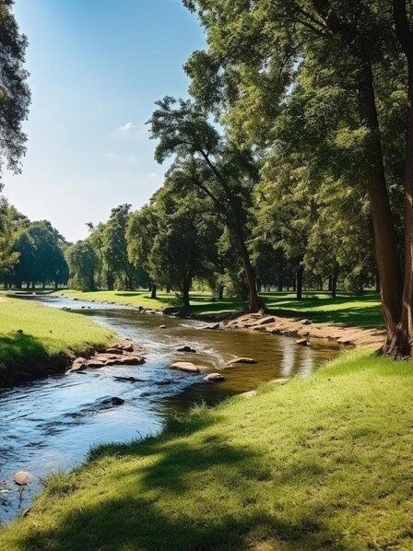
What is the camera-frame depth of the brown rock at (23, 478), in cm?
704.3
